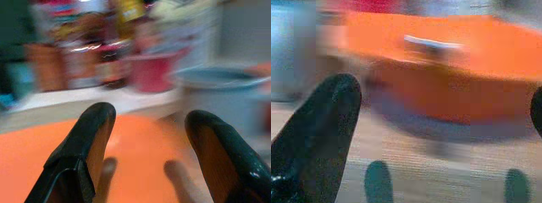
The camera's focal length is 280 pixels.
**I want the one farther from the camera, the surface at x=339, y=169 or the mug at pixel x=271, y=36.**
The mug at pixel x=271, y=36 is deeper.

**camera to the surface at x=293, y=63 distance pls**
I'd estimate 19.9 centimeters.

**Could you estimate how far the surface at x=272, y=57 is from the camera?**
I'd estimate 20.0 centimeters.

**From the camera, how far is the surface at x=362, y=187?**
Estimated at 17.1 centimeters.

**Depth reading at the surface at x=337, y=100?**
Depth: 8.2 centimeters.

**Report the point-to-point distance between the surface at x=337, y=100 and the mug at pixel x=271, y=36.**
Approximately 13.9 centimeters.

